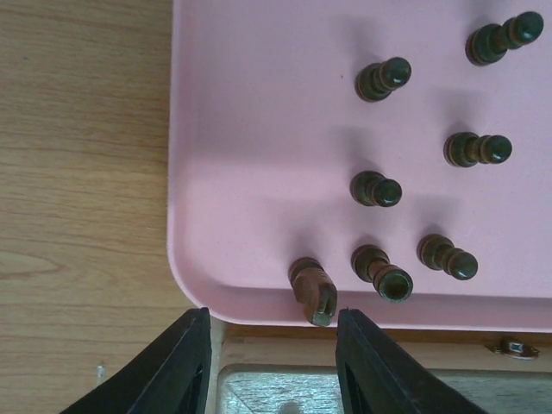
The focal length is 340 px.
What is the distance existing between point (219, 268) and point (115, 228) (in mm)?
49

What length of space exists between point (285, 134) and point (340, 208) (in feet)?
0.13

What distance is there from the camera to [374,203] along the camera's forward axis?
13.0 cm

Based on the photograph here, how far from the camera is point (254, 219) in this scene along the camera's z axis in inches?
5.91

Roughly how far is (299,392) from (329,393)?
0.01 metres

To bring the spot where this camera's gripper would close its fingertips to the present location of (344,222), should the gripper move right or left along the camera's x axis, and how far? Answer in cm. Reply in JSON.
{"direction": "right", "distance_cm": 3.2}

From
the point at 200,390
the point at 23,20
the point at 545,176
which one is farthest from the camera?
the point at 545,176

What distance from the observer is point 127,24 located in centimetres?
13.6

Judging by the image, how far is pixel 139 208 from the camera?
0.486 feet

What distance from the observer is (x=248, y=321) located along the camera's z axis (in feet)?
0.47

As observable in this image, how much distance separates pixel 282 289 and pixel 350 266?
0.109ft

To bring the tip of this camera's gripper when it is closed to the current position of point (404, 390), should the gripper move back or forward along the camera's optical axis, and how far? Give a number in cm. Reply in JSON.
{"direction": "back", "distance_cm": 4.2}

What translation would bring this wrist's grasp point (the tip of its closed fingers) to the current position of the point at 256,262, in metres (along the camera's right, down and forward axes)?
(-0.008, -0.010, 0.058)

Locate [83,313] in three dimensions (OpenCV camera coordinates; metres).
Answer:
(-0.087, 0.048, 0.154)

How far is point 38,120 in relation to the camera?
13.9cm

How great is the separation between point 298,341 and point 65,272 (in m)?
0.11

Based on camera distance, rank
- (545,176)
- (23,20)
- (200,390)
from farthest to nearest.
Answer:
(545,176) → (23,20) → (200,390)

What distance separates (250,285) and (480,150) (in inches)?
4.36

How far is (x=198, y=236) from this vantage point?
0.15m

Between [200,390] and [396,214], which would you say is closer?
[200,390]

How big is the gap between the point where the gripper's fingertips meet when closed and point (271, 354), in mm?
61

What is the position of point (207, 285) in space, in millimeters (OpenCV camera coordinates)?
(-29, 34, 150)

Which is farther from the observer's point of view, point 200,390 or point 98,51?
point 98,51

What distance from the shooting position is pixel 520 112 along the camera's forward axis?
0.15 m

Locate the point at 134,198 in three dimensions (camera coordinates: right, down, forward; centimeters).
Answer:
(-6.0, -0.4, 14.7)

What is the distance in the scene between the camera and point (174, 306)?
6.17 inches

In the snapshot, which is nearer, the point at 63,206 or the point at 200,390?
the point at 200,390
